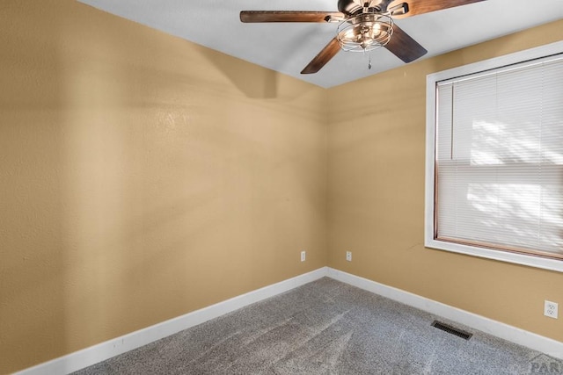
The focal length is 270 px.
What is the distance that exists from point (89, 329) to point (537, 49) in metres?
3.91

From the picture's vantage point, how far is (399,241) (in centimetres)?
286

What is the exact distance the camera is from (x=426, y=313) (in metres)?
2.60

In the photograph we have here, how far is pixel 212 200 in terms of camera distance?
2498mm

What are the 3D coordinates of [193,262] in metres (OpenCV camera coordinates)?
(-0.79, 0.67, 2.38)

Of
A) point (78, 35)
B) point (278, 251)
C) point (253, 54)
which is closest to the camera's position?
point (78, 35)

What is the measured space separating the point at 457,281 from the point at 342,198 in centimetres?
146

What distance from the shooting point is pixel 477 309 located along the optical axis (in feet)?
7.66

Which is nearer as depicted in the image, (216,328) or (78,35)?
(78,35)

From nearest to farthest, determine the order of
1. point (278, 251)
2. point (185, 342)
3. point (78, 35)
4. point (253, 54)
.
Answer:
point (78, 35) → point (185, 342) → point (253, 54) → point (278, 251)

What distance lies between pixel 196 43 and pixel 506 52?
2606 millimetres

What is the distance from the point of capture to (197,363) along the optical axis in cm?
190

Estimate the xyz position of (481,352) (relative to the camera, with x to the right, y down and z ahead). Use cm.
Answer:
(152, 126, 201)

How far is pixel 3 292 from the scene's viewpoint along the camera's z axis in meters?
1.60

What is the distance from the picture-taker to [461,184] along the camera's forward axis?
2.47 meters

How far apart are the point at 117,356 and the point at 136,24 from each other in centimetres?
251

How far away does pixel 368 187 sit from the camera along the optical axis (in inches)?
123

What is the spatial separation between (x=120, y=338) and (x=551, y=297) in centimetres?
326

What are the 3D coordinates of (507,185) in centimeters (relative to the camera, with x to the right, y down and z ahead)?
(188, -1, 221)

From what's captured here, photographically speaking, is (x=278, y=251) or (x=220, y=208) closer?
(x=220, y=208)

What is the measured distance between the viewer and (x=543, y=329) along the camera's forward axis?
204 cm

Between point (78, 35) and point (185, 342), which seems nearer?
point (78, 35)

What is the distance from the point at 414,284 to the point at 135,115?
3.04 m
